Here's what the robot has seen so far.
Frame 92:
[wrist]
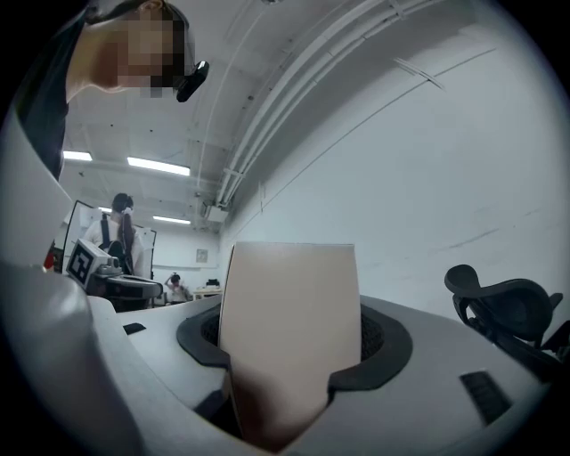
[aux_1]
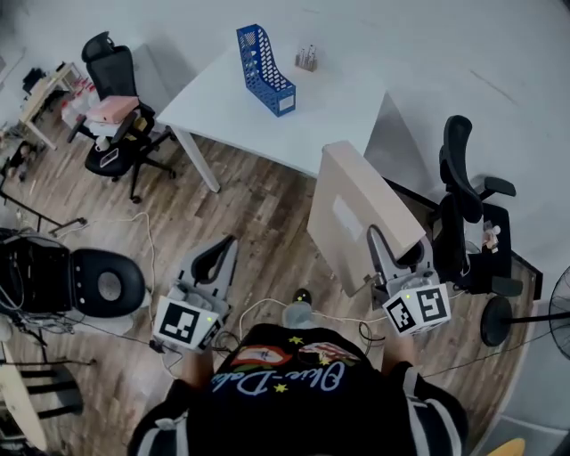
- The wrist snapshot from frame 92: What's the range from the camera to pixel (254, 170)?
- 280 centimeters
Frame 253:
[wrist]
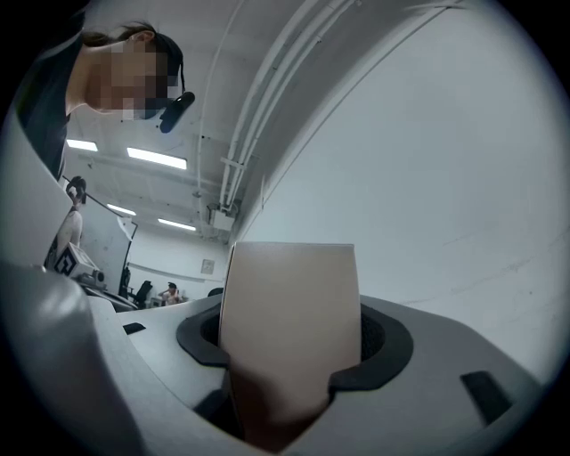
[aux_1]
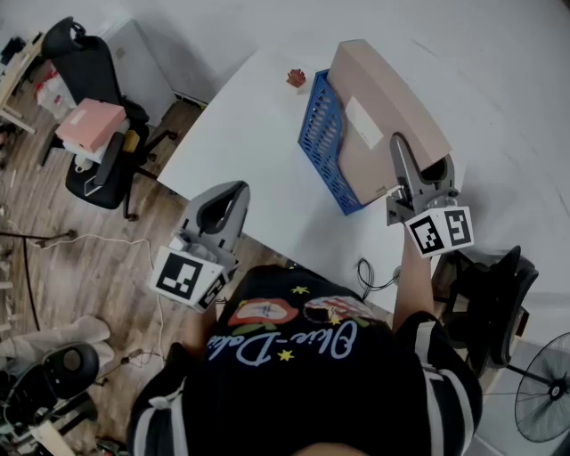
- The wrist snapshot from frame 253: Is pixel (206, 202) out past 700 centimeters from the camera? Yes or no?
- No
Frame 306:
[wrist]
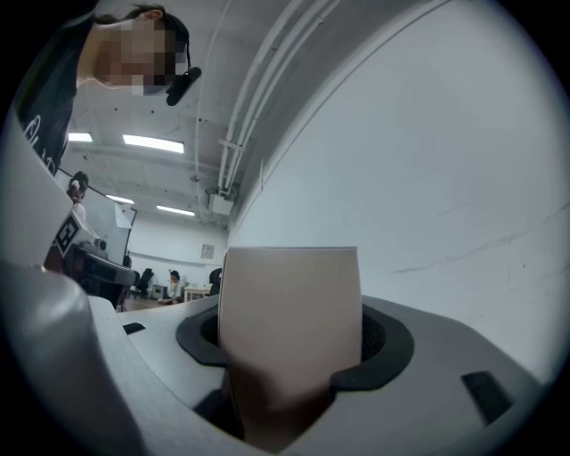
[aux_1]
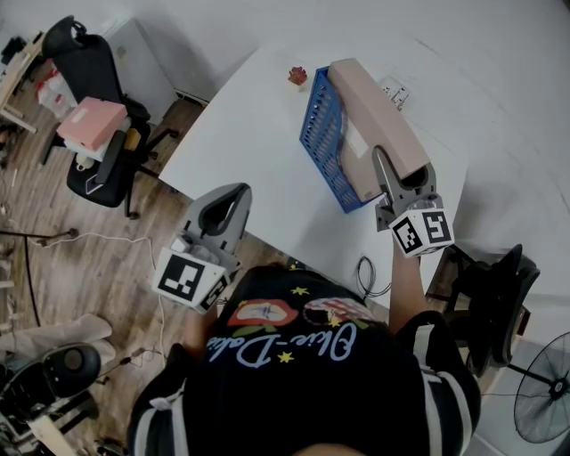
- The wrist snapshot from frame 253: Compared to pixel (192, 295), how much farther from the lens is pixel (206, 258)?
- 80 centimeters
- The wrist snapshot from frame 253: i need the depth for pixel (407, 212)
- 30 centimeters
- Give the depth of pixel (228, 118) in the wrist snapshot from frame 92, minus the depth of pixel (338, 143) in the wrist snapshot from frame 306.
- 134 centimeters
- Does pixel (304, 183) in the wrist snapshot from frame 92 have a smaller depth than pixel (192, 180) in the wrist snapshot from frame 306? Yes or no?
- Yes
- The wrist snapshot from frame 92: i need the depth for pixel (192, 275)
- 465 centimeters
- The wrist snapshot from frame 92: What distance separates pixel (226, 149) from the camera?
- 246 centimeters
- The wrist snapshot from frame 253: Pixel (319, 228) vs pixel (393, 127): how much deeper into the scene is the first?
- 30 centimeters
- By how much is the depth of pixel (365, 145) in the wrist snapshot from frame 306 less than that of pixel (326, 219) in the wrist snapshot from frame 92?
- 65 centimeters
